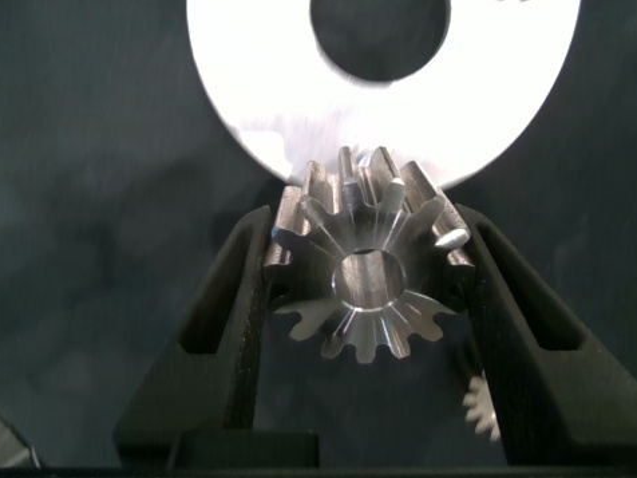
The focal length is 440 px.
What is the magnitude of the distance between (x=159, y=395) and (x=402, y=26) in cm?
14.8

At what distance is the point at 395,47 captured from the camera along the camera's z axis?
161 millimetres

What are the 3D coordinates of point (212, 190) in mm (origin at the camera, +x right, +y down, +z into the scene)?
(-45, -20, 184)

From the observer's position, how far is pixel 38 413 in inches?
8.90

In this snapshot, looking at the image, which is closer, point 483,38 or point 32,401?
point 483,38

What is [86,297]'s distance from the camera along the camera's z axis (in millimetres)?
204

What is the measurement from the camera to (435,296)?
0.10 meters

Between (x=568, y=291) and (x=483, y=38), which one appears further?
(x=568, y=291)

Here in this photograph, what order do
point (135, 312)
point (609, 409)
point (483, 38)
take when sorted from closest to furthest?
point (609, 409) → point (483, 38) → point (135, 312)

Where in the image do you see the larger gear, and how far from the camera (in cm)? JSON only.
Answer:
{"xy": [364, 283], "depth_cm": 11.1}

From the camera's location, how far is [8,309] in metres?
0.21

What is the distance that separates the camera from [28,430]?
0.754ft

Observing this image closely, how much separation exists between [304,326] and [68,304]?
0.15 m

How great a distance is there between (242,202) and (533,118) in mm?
120

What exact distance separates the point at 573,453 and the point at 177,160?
0.17 meters

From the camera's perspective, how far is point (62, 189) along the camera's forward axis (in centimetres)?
18.8

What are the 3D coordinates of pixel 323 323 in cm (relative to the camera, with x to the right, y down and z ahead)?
(0.1, 2.1, 10.9)

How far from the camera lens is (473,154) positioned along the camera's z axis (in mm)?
167
